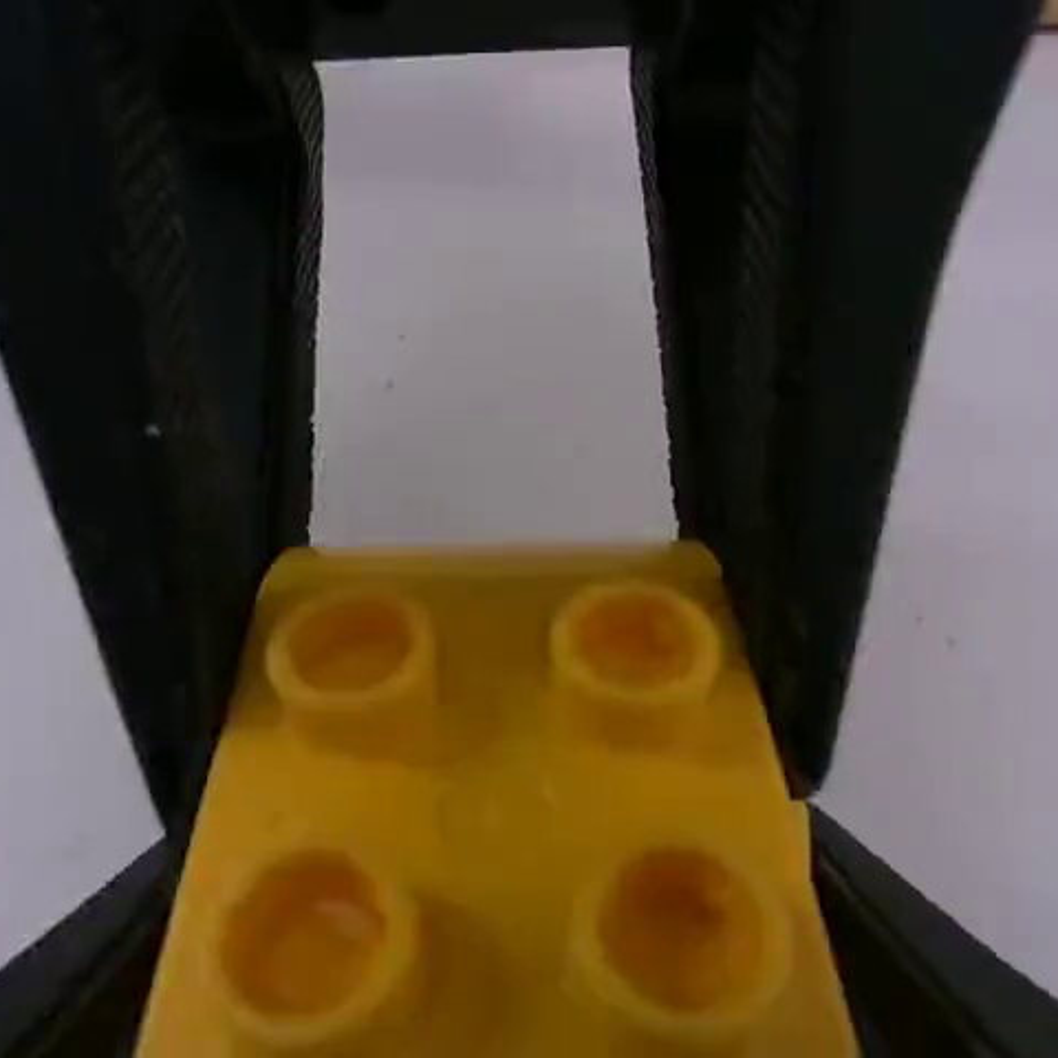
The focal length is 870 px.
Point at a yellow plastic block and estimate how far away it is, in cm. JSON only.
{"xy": [499, 827], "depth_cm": 5.0}
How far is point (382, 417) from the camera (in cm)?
17.1
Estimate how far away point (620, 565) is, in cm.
6.3
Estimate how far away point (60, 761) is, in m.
0.118
